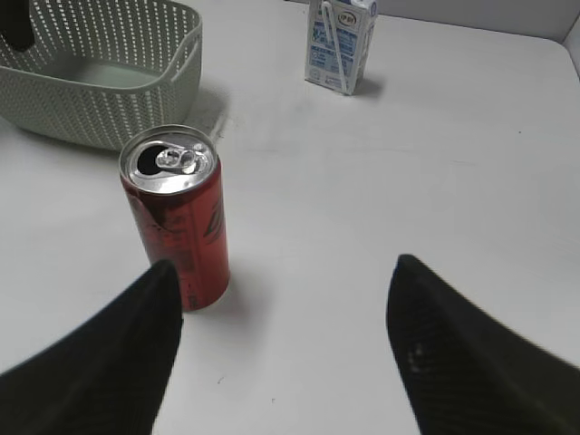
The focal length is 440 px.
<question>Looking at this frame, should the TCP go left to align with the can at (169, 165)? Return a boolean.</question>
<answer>True</answer>
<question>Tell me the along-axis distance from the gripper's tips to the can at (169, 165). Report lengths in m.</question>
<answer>0.132 meters.</answer>
